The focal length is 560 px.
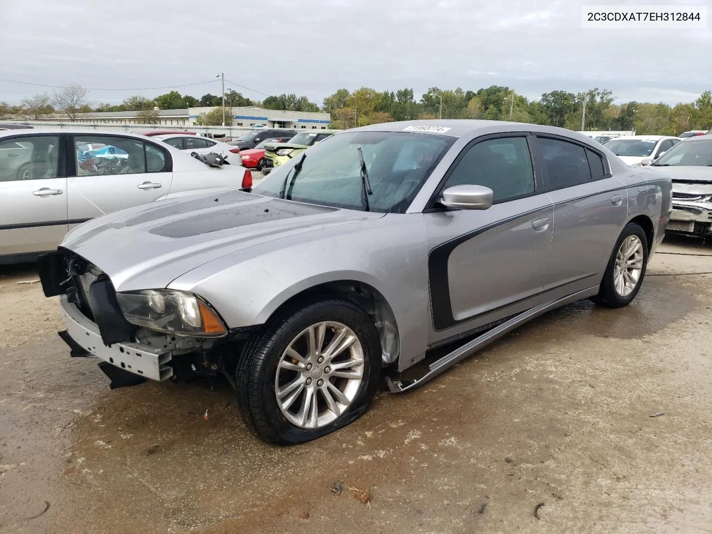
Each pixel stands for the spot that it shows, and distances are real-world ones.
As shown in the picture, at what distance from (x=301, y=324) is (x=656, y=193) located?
3.84 m

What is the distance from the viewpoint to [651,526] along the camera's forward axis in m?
2.20

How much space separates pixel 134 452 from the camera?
2.69m

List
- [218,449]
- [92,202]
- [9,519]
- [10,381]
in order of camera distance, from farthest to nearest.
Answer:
[92,202] > [10,381] > [218,449] > [9,519]

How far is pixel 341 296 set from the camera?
280cm

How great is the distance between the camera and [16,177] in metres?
5.41

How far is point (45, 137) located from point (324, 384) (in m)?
4.51

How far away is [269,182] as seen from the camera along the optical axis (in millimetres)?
3949

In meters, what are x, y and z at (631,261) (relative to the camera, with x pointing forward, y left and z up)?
(4.87, -2.40, 0.05)

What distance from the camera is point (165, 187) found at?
20.2 feet

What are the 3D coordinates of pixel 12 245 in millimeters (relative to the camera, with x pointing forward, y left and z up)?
(5328, 3275, 204)

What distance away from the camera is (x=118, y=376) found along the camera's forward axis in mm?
2729

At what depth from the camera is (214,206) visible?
3.43 metres

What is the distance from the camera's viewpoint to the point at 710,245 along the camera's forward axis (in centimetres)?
808

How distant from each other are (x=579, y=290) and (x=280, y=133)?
77.0ft

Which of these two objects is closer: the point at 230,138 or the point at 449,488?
the point at 449,488

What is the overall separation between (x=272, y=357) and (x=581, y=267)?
2.71 m

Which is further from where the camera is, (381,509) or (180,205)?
(180,205)

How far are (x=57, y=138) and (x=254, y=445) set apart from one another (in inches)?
174

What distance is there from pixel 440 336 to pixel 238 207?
143 centimetres

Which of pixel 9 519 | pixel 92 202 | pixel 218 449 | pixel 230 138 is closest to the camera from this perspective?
pixel 9 519

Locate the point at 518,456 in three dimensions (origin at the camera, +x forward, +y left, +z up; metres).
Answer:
(2.66, -0.77, -0.90)

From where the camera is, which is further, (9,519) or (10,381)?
(10,381)
